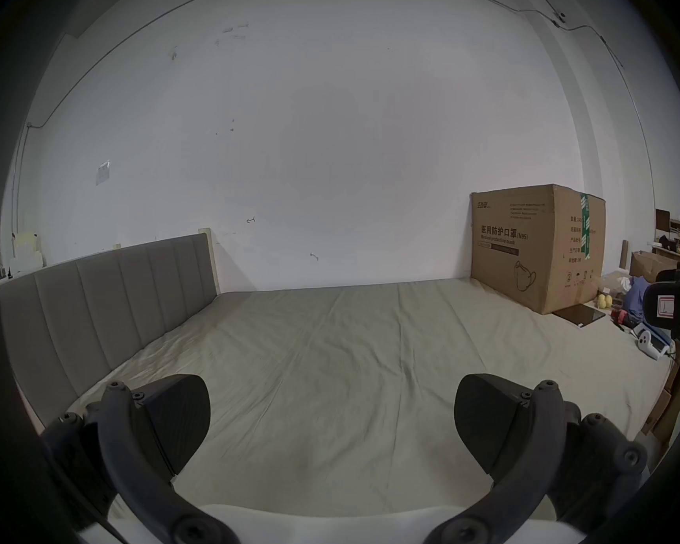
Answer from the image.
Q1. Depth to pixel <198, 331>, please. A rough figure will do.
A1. Approx. 28in.

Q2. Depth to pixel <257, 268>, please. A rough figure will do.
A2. Approx. 46in.

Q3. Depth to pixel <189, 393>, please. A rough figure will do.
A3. Approx. 3in.

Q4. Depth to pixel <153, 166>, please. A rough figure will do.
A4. Approx. 40in.

